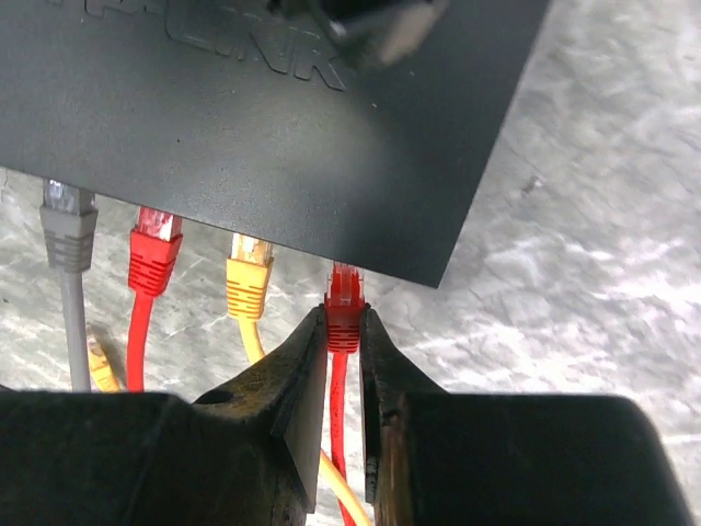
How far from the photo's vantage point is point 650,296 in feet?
0.569

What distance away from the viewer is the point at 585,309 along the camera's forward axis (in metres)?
0.181

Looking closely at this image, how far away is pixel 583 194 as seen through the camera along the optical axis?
15.2 cm

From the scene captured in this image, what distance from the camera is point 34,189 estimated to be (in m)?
0.178

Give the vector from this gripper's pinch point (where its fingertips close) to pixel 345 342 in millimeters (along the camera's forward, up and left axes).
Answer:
(1, -10, -1)

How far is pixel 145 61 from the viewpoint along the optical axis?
97 millimetres

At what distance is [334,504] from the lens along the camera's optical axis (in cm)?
30.2

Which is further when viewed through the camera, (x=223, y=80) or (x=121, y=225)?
(x=121, y=225)

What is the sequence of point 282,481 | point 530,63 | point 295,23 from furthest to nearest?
point 530,63, point 295,23, point 282,481

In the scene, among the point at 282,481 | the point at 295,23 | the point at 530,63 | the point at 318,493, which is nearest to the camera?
the point at 282,481

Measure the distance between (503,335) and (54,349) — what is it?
242mm

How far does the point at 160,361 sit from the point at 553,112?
222 mm

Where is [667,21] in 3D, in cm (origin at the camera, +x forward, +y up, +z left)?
(11.9, 6.7, -8.6)

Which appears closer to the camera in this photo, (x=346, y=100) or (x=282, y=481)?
(x=282, y=481)

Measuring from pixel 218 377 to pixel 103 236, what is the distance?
3.77 inches

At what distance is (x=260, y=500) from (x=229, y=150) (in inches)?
3.02

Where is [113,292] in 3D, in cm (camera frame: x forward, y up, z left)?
(20.8, -1.5, 11.9)

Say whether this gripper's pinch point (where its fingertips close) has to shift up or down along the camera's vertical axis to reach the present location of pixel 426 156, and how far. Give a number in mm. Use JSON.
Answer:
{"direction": "up", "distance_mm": 44}

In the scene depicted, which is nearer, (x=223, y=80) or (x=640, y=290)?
(x=223, y=80)

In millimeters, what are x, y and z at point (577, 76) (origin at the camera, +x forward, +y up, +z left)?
(130, 56, -67)

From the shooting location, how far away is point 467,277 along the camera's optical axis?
7.03 inches

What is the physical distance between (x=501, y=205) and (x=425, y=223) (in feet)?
0.193

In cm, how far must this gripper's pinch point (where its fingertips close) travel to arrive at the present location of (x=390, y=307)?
4.8

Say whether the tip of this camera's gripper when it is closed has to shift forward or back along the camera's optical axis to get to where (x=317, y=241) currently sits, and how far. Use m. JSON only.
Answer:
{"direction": "back", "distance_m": 0.035}

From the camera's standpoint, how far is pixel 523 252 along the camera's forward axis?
0.169 meters

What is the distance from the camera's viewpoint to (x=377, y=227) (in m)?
0.112

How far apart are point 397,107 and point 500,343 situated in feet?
0.442
